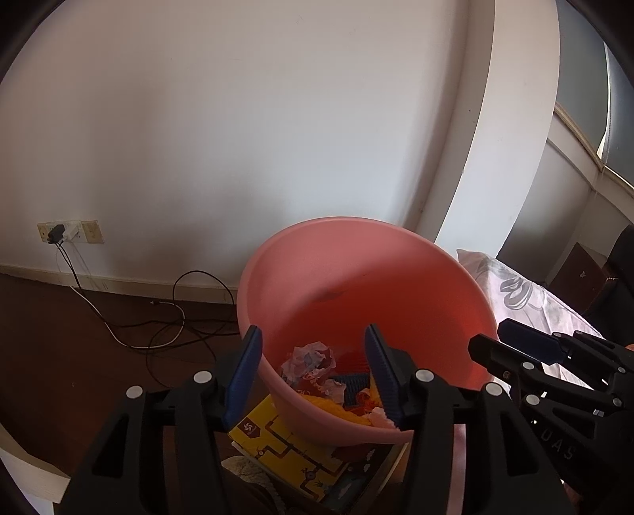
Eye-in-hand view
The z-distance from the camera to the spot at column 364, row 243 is 27.5 cm.
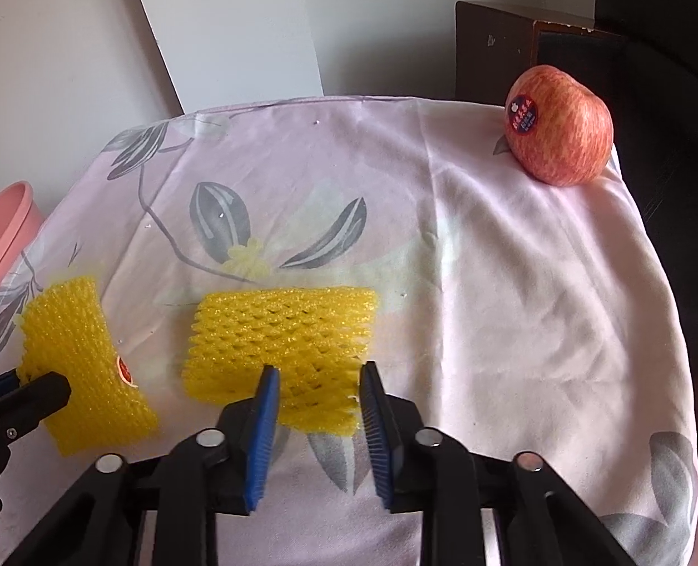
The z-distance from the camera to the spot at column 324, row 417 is 12.3 cm.
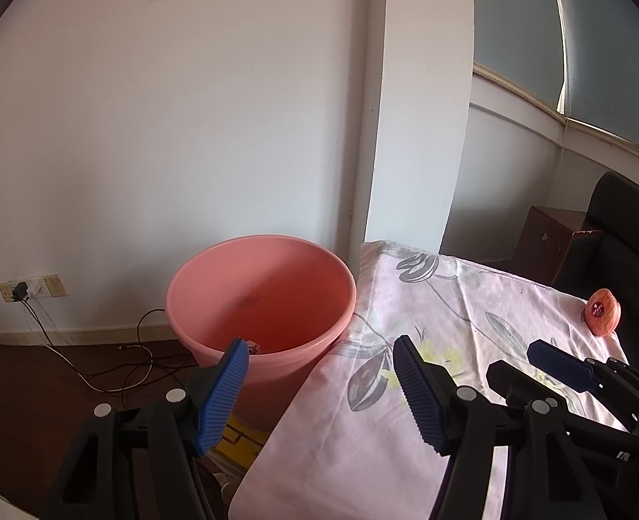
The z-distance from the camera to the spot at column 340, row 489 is 14.5 cm.
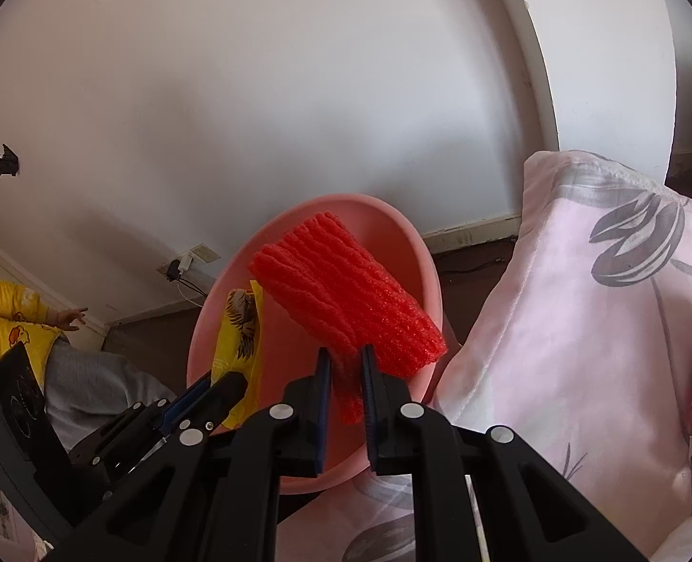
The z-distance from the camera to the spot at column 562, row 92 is 25.6 cm.
